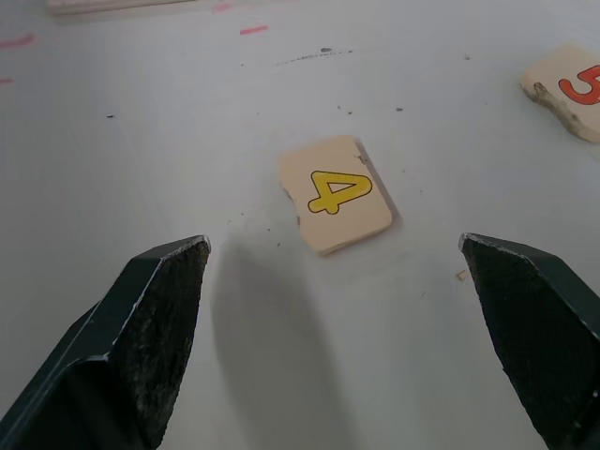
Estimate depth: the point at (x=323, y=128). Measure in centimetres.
12.8 centimetres

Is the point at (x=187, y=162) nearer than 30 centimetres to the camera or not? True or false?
true

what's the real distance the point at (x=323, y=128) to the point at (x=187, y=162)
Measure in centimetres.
4.8 centimetres

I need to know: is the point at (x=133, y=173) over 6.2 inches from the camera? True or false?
false

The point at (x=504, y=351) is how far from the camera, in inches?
3.2 inches

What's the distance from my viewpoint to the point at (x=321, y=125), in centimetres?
12.9 centimetres

